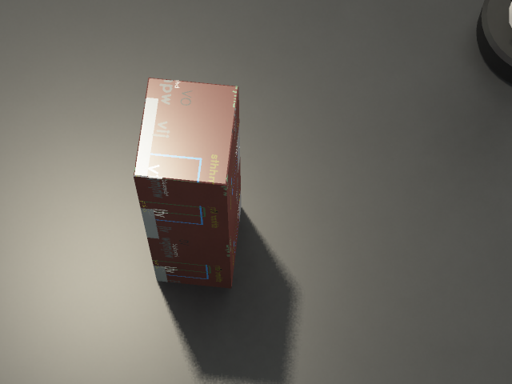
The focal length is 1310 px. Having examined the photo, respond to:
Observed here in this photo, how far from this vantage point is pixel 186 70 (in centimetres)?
111.7

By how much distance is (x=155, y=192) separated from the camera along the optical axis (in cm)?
86.3

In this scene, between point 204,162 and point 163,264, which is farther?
point 163,264

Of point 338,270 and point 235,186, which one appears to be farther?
point 338,270

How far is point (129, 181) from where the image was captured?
3.542ft

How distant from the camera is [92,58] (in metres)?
1.121

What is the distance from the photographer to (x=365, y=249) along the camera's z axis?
105.8 cm

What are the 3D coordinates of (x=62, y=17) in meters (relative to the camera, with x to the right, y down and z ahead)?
(-0.169, -0.152, 1.136)

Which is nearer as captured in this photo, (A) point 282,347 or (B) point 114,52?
(A) point 282,347

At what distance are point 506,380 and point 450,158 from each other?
191 mm

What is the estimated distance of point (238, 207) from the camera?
1.032 meters

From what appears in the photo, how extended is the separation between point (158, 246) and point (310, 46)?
0.851 feet

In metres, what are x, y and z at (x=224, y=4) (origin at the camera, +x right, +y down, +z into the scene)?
(-0.028, -0.164, 1.141)

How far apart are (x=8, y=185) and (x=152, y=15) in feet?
0.643

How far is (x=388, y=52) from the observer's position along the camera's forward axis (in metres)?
1.124

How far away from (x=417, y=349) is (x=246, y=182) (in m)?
0.195

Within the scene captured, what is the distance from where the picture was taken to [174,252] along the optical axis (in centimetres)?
97.5
